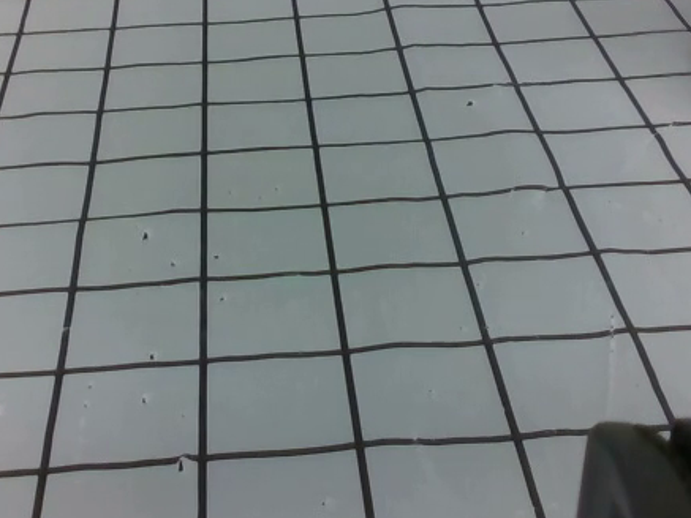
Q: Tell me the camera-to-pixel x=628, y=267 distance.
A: 37.6cm.
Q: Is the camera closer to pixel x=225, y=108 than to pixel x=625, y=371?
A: No.
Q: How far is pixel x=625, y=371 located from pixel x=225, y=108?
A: 22.4cm.
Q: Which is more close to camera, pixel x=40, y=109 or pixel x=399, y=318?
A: Pixel x=399, y=318.
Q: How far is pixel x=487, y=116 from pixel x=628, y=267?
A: 11.1cm.
